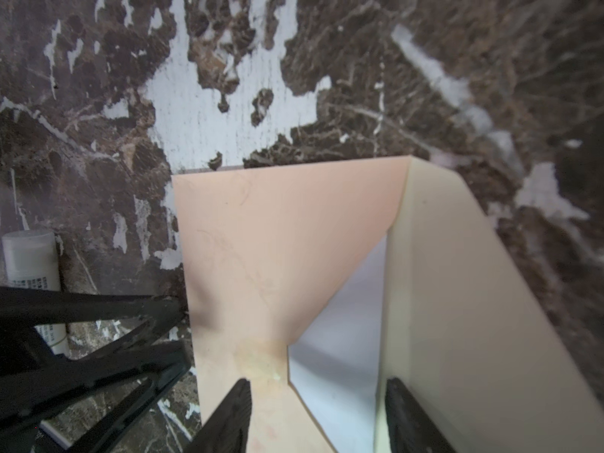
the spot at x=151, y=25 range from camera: 12.8 cm
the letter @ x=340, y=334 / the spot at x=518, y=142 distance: 8.4 cm
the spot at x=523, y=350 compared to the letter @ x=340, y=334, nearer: the spot at x=523, y=350
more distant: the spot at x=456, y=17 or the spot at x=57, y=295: the spot at x=57, y=295
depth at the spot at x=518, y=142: 6.8 cm
